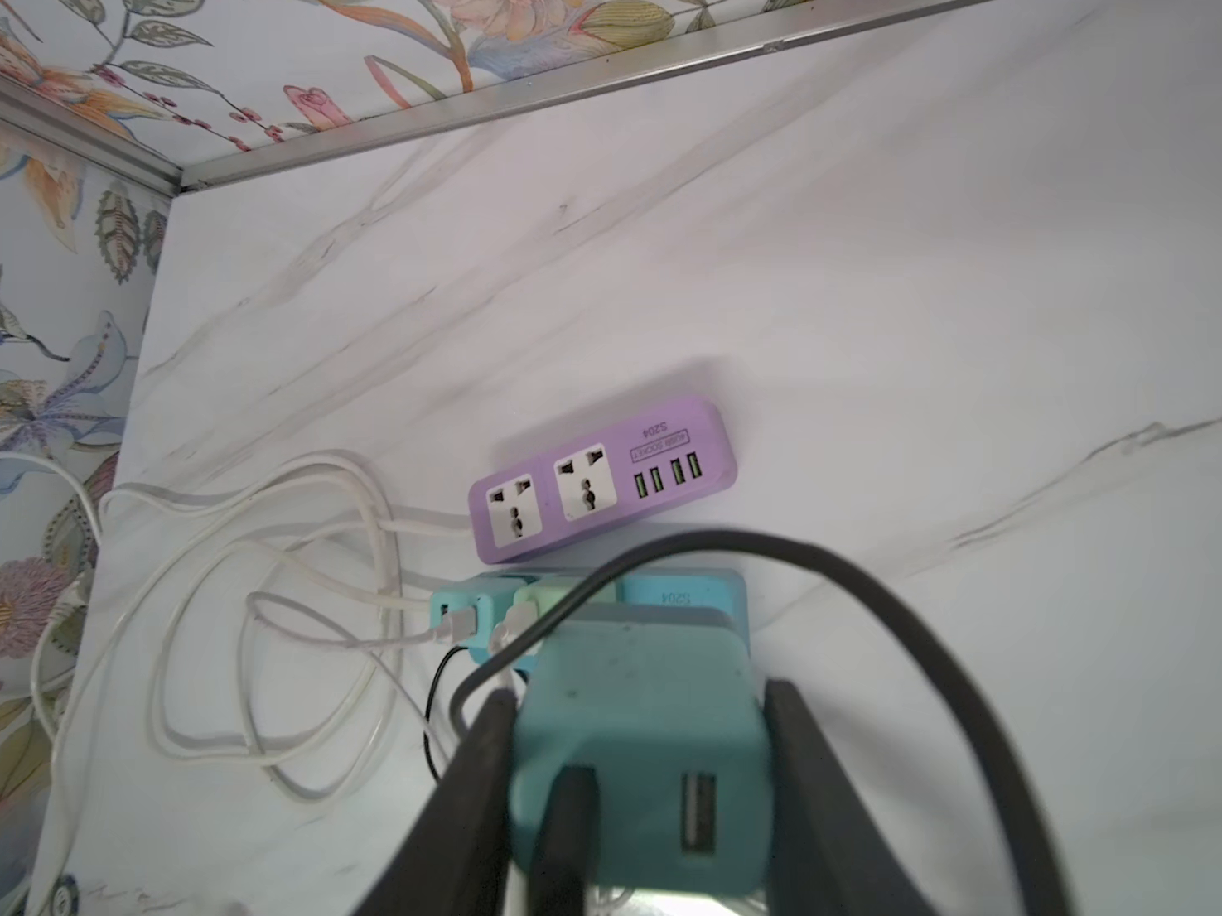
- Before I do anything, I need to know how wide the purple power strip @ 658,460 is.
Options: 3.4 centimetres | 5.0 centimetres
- 5.0 centimetres
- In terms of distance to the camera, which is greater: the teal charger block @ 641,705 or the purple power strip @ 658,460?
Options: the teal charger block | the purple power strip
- the purple power strip
